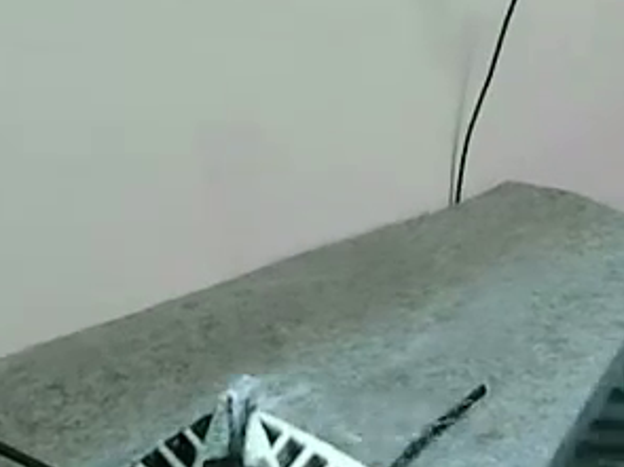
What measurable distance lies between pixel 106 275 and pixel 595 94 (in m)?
0.481

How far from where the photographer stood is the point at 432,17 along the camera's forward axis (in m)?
0.689

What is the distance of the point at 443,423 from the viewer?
0.362 metres

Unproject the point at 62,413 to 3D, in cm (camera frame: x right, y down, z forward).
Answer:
(-9.9, 7.2, 37.5)

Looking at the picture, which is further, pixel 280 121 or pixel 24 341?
pixel 280 121

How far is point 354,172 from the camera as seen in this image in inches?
26.63

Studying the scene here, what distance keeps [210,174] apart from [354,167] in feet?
0.418

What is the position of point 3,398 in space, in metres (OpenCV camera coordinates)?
(-0.127, 0.068, 0.386)

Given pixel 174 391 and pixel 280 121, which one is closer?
pixel 174 391

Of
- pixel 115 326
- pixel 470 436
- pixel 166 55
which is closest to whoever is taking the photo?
pixel 470 436

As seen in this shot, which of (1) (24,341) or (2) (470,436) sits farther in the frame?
(1) (24,341)

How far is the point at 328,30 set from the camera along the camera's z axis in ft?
2.049

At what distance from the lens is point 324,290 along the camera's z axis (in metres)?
0.468

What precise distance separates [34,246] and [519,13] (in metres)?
0.417

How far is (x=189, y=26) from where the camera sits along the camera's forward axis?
0.550 meters

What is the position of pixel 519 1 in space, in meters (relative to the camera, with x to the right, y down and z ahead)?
(0.156, -0.175, 0.735)

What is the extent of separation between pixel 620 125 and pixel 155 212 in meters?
0.488

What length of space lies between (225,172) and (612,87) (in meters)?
0.413

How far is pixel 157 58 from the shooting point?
54.0cm

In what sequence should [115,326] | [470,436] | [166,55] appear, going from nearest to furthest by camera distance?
[470,436]
[115,326]
[166,55]

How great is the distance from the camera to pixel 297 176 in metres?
0.639

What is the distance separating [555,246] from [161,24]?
247 mm

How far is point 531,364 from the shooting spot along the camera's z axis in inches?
15.73
